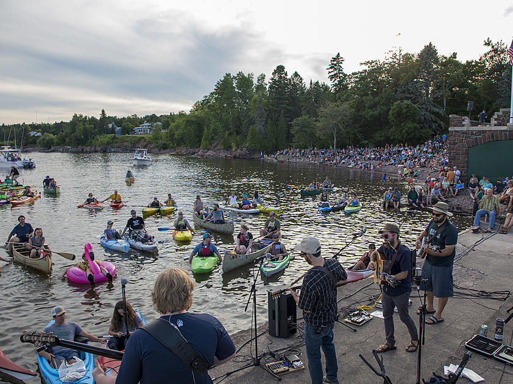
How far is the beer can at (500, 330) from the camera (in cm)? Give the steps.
Opposite edges: (500, 318), (498, 340)
True size ≈ 37.4 cm
Apparent size = √((500 − 498)² + (340 − 318)²) = 22 px
Focal length ≈ 350 px
Distance = focal length × true size / apparent size = 350 × 37.4 / 22 = 595.0 cm
